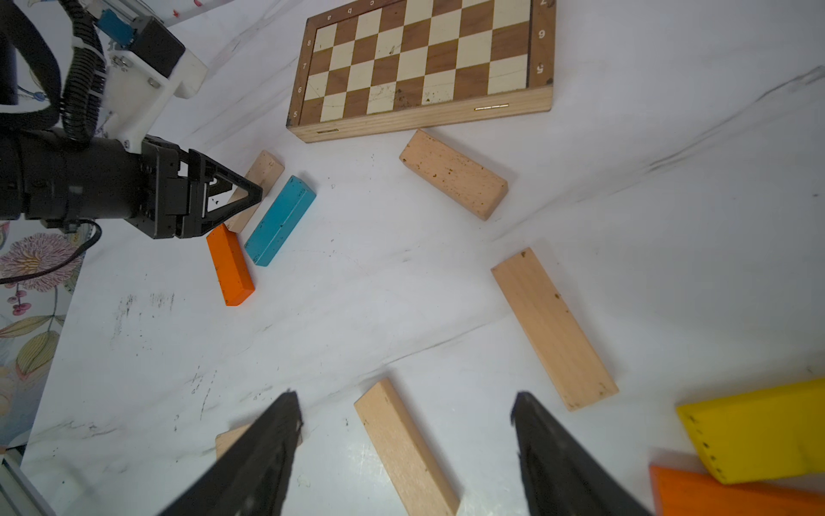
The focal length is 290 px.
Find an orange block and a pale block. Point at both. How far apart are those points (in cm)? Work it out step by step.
Orange block: pixel (732, 491), depth ≈ 13.6 cm
Pale block: pixel (401, 447), depth ≈ 20.0 cm
Difference across the image ≈ 15.8 cm
Depth difference = 20.0 - 13.6 = 6.4 cm
Total distance = √(difference across the image² + depth difference²) = √(15.8² + 6.4²) = 17.0 cm
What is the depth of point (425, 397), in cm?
21.5
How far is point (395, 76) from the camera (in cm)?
24.6
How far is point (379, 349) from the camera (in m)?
0.236
